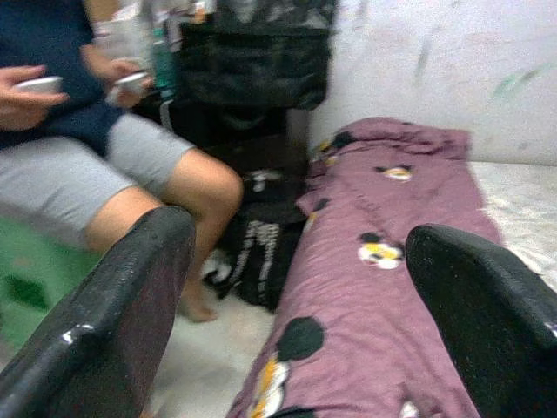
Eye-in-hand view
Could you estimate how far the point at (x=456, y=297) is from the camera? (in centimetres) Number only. 8.0
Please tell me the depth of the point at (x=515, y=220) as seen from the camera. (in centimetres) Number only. 90.1
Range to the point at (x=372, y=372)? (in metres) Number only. 0.493
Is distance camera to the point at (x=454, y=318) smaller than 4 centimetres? no
